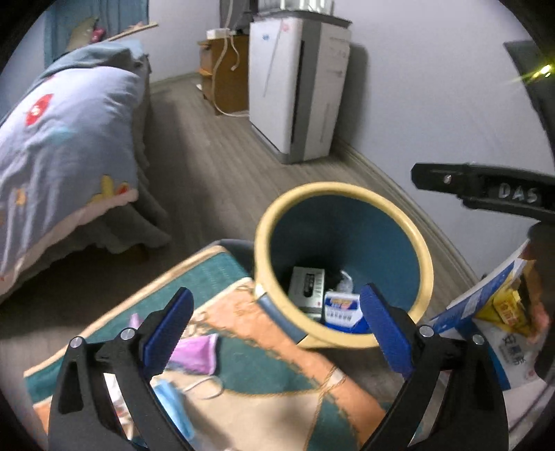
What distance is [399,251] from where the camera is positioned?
323 mm

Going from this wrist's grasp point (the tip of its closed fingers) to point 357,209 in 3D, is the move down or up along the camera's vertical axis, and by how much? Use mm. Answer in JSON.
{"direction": "up", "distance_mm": 71}

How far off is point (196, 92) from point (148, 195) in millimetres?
1608

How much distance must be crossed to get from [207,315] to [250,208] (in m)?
0.466

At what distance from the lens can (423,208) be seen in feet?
1.986

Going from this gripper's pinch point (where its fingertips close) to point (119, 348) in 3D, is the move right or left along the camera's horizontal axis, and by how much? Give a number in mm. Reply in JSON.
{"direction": "left", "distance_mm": 57}

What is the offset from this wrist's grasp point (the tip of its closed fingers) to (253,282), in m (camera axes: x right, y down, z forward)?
(-0.031, 0.033, 0.138)

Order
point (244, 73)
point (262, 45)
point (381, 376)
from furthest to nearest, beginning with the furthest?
1. point (244, 73)
2. point (262, 45)
3. point (381, 376)

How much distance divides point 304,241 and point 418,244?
0.704 feet

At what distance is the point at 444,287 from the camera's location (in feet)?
1.685

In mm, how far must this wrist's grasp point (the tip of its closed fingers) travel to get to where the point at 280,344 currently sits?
127

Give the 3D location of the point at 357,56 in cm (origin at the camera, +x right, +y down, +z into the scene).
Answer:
(29.8, -64.0, 55.7)

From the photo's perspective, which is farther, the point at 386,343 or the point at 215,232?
the point at 215,232

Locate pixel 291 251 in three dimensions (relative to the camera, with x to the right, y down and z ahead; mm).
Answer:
(27, 42, 408)

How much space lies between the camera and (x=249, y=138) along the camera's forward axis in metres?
0.950

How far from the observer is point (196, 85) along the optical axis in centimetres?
168.7

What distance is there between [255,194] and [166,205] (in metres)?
0.312

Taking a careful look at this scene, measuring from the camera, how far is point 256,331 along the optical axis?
8.80 inches

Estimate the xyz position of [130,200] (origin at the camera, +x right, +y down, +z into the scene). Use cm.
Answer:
(-23.5, -4.7, 28.1)

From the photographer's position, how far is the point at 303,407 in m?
0.170

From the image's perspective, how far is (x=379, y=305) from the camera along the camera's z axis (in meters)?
0.087

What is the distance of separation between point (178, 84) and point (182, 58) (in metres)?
0.528

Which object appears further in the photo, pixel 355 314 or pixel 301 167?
pixel 301 167

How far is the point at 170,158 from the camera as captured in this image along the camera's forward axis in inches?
32.74

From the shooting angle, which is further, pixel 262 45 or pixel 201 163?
pixel 201 163

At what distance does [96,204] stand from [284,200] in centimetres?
30.2

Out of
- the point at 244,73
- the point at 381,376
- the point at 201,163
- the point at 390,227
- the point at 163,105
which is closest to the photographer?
the point at 390,227
